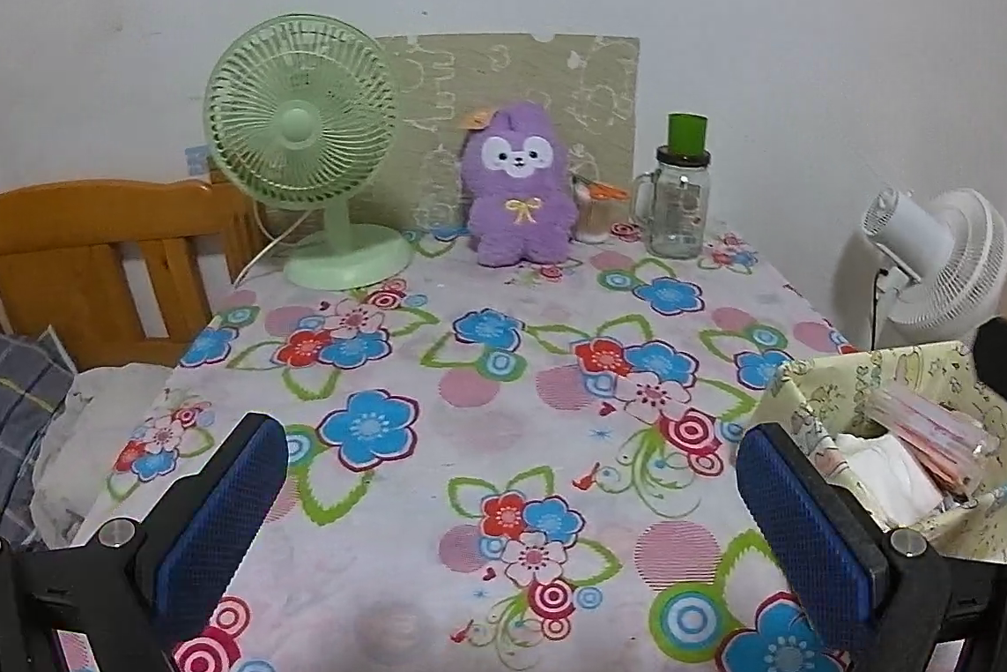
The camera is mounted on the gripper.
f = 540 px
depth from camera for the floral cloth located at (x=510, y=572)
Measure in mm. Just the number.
294
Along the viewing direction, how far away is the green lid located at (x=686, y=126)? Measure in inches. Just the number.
25.2
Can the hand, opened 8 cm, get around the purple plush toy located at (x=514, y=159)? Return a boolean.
False
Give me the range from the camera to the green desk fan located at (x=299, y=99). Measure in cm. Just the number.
49.5
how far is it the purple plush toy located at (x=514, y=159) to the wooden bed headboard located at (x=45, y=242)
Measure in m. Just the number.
0.844
